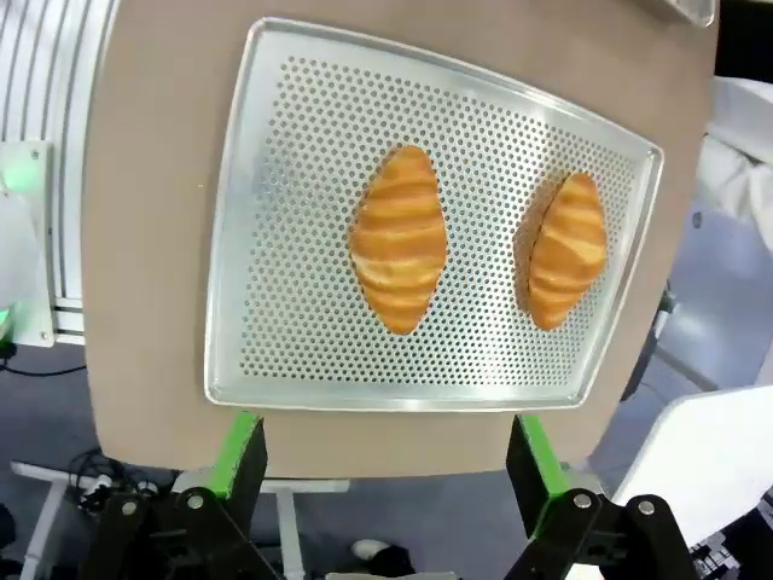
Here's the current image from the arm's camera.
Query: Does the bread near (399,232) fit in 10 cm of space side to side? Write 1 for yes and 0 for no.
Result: 1
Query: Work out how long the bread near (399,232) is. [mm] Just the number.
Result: 119
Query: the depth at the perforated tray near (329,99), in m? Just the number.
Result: 0.296
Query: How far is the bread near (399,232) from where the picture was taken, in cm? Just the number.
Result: 30.2
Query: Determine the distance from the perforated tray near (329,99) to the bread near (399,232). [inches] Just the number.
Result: 4.4
